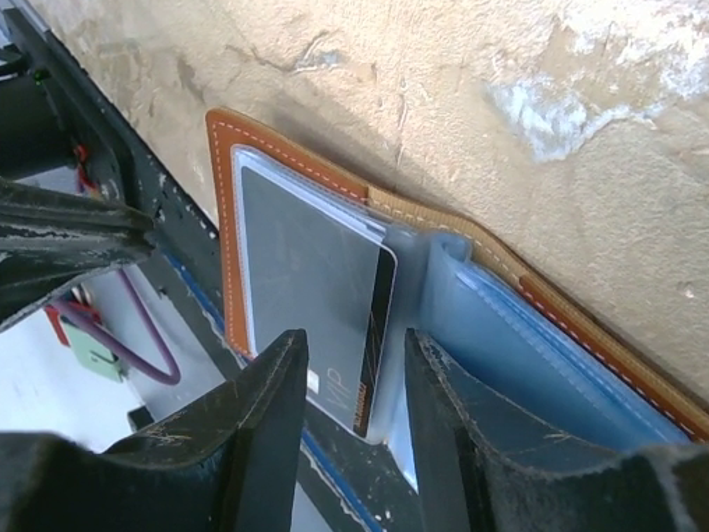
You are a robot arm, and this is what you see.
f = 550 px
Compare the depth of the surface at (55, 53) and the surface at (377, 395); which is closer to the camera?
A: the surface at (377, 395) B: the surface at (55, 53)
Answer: A
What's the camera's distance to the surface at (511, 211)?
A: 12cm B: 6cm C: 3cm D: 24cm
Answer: A
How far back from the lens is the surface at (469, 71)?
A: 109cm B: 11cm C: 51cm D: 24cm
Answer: B
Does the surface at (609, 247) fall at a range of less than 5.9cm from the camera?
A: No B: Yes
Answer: A
